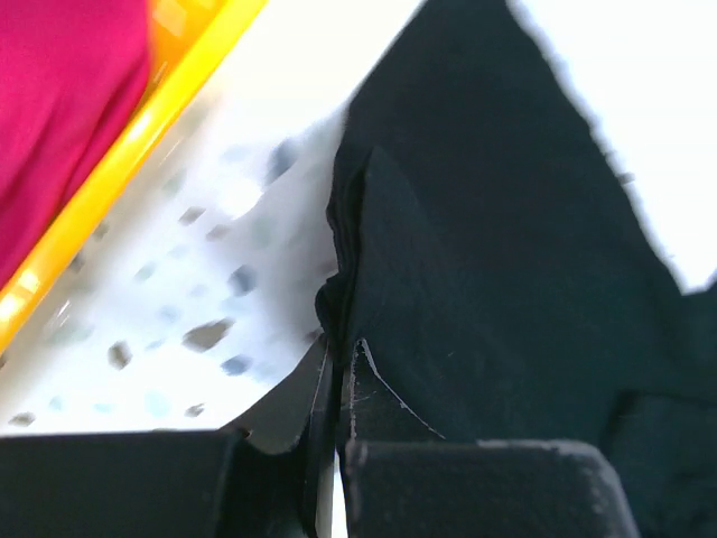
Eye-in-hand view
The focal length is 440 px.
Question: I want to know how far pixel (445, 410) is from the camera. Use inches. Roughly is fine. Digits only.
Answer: 13

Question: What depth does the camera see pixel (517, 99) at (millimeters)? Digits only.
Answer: 325

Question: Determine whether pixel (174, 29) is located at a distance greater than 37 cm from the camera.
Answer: No.

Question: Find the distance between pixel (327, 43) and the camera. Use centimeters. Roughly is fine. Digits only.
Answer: 26

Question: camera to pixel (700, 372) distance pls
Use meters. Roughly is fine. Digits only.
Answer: 0.44

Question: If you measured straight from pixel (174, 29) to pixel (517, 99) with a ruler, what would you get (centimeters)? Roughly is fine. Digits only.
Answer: 24

